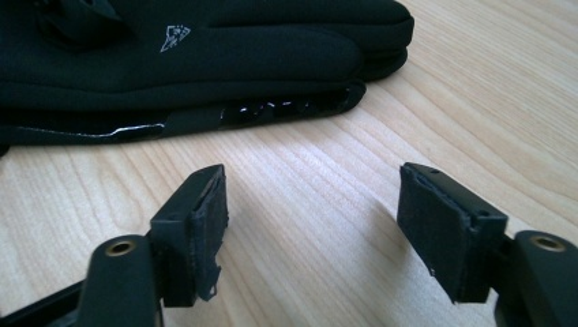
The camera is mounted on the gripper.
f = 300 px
Let me know the depth of pixel 445,188. Tell me briefly. Close to 0.073 m.
Tell me the distance from the viewpoint to pixel 175,161. Tell me briefly. About 0.119 m from the camera.
Guess how far pixel 235,277 is from the lens. Tell me briefly. Maybe 0.099 m.
Estimate depth: pixel 566,164. Tell me briefly. 0.124 m from the camera.
So how far away from us is pixel 113,53 in this picture? Tell me briefly. Maybe 0.118 m.
